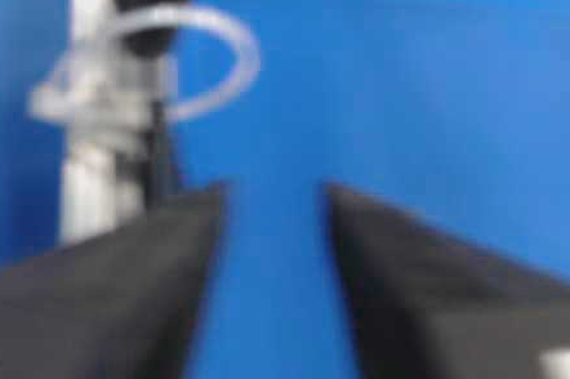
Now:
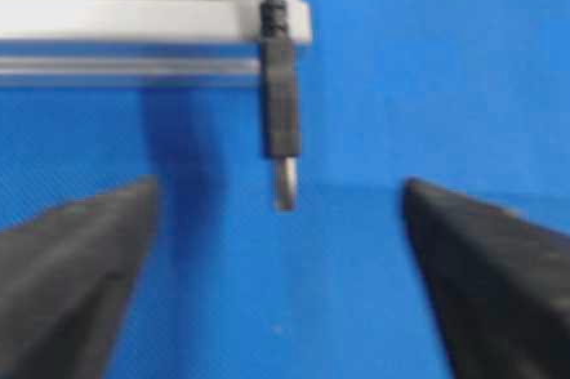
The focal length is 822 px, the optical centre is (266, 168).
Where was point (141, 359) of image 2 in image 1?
out of view
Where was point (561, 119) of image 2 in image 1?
out of view
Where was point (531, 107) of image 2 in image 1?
out of view
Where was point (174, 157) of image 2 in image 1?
out of view
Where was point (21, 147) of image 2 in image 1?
out of view
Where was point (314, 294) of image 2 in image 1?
out of view
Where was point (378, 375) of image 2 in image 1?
out of view
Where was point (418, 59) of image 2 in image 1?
out of view
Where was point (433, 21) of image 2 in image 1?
out of view
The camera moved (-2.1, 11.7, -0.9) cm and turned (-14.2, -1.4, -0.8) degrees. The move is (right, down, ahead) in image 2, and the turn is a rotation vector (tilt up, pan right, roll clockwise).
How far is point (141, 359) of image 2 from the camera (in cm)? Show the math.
In image 1: out of view, so can't triangulate
Depth by eye ≈ 19.2 cm
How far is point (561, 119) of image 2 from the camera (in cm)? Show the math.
In image 1: out of view, so can't triangulate
Depth by eye ≈ 23.4 cm
